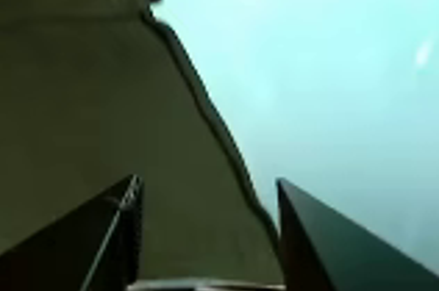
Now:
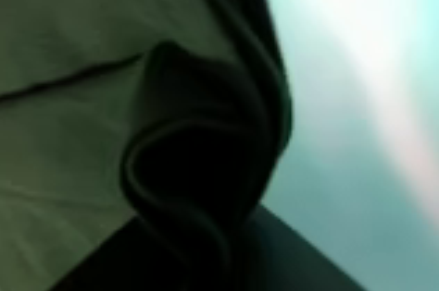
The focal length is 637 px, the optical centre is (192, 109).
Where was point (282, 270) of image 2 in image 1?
on the gripper
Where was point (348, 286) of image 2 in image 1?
on the gripper
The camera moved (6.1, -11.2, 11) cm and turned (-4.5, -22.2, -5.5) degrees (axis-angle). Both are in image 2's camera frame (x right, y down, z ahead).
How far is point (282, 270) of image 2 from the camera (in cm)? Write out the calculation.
Same point in image 1: it moves with the camera, so can't triangulate
Depth by eye ≈ 11.1 cm
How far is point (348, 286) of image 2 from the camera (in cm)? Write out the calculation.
Same point in image 1: it moves with the camera, so can't triangulate
Depth by eye ≈ 10.7 cm
